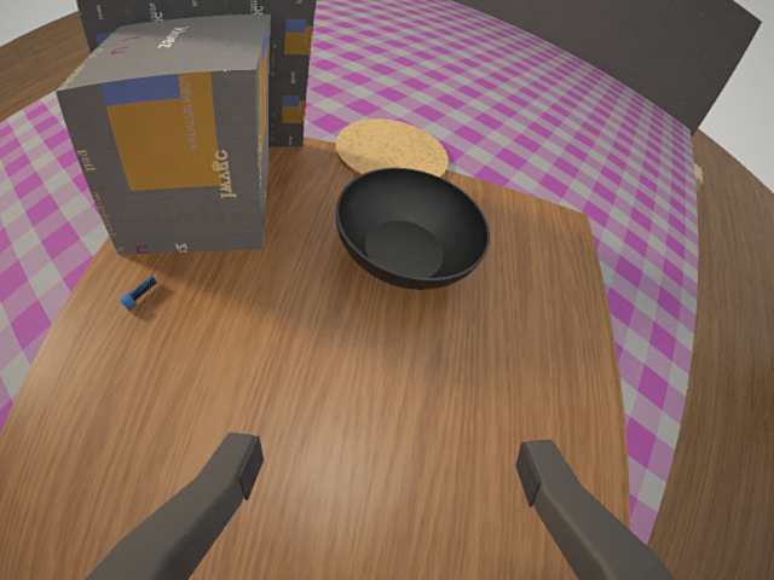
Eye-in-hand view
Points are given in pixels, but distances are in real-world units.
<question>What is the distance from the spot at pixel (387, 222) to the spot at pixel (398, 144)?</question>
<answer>~91 mm</answer>
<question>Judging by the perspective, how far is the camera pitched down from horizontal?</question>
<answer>~53 deg</answer>
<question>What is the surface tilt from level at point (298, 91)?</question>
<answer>~80 deg</answer>
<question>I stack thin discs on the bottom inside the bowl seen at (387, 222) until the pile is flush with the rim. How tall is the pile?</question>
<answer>~28 mm</answer>
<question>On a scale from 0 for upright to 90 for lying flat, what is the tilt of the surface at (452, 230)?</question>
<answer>~45 deg</answer>
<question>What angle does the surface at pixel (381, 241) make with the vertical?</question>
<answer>~90 deg</answer>
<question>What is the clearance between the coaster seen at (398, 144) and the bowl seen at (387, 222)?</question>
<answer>~22 mm</answer>
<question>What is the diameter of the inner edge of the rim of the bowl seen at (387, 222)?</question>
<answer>~86 mm</answer>
